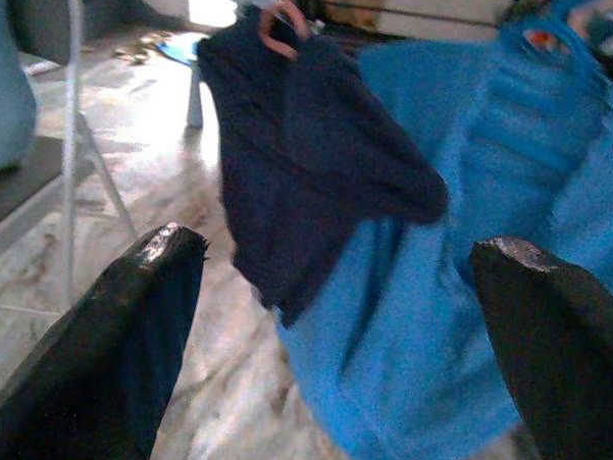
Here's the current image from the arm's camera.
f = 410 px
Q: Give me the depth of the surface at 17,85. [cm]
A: Looks like 66.7 cm.
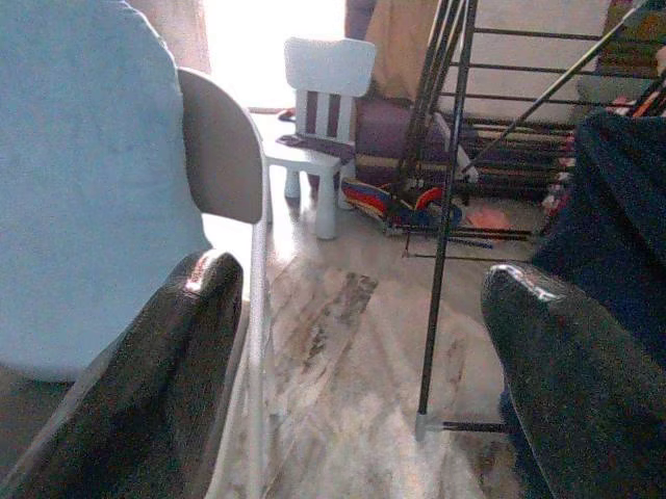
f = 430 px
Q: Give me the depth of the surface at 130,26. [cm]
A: Looks like 45.2 cm.
